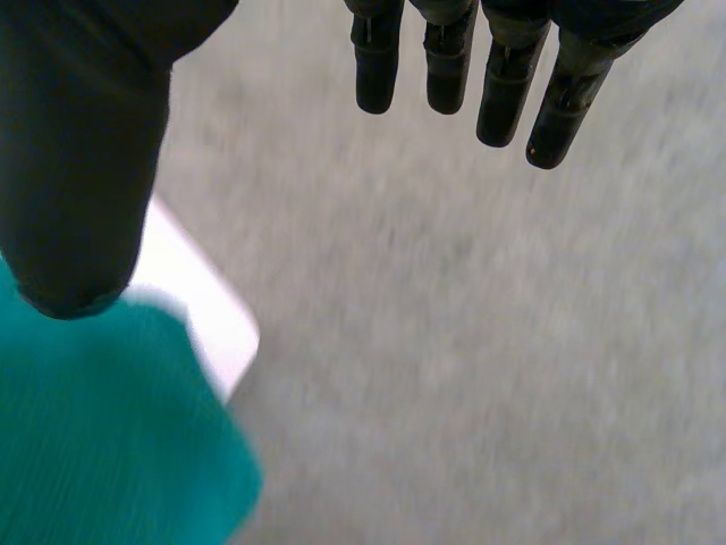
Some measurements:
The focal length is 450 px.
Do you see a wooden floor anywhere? No
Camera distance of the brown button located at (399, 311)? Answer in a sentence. This photo doesn't show any brown button.
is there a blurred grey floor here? Yes
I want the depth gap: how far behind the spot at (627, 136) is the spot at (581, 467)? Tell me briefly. 11.1 centimeters farther.
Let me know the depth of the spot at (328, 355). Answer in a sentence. I'd estimate 60.0 centimeters.
